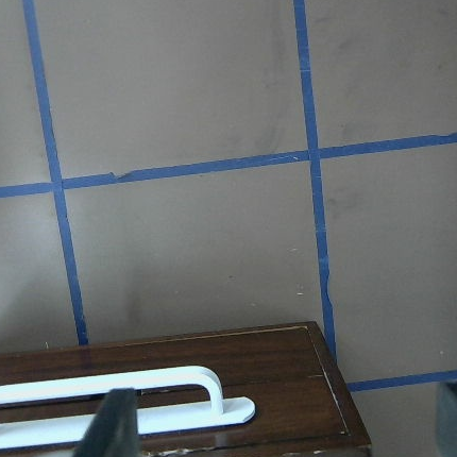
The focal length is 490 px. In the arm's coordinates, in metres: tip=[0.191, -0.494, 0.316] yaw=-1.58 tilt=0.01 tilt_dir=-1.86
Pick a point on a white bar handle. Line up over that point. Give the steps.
White bar handle: at (191, 374)
Where the gripper would land: (258, 244)
Gap right in the image ≈ -0.048 m
Gap up in the image ≈ -0.060 m
Image right, in the arm's axes = (cos(yaw), sin(yaw)) = (cos(-1.58), sin(-1.58)) = (-0.009, -1.000)
Image up, in the arm's axes = (-sin(yaw), cos(yaw)) = (1.000, -0.009)
Move = gap right × image right + gap up × image up = -0.048 × (-0.009, -1.000) + (-0.060) × (1.000, -0.009) = (-0.060, 0.049) m
New position = tip + move = (0.191, -0.494) + (-0.060, 0.049) = (0.131, -0.445) m
Distance to move = √((-0.060)² + 0.049²) = 0.077 m
Already lined up (within 0.02 m)? 0.077 ≥ 0.02, so no
